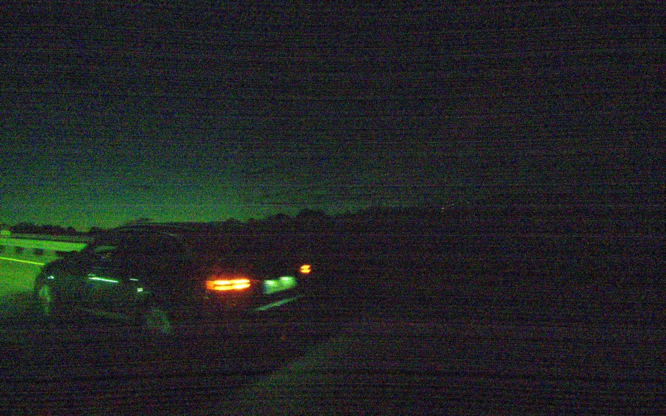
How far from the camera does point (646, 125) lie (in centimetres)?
1225

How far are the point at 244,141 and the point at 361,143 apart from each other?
976cm

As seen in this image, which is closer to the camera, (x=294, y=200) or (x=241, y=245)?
(x=241, y=245)

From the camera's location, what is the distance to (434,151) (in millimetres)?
20924

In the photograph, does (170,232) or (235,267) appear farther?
(170,232)

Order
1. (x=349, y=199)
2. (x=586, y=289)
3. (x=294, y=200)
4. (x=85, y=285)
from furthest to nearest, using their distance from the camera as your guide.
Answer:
(x=294, y=200)
(x=349, y=199)
(x=586, y=289)
(x=85, y=285)

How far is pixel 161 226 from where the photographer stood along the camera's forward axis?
12.9 feet

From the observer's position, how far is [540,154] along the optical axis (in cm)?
1724

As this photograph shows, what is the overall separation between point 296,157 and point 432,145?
13.0 meters

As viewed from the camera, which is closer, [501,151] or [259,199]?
[501,151]

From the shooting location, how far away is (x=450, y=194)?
21.0 metres

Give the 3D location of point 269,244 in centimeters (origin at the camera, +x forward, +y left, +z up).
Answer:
(314, 59, -27)

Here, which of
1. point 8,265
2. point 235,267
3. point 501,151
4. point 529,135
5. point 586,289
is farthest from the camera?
point 501,151

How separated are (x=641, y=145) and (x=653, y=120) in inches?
126

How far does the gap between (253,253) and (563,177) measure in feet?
59.6

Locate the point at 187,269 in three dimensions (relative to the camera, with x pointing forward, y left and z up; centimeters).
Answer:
(338, 145, -53)

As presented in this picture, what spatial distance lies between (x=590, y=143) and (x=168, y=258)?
2210 centimetres

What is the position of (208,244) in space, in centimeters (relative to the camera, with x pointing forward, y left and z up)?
(347, 127, -30)

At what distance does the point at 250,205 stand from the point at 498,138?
18995 millimetres

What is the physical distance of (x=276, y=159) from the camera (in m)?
31.0

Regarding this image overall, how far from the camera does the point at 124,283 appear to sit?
3.76 m

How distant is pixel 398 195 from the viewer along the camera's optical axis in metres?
22.4

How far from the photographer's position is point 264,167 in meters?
26.5
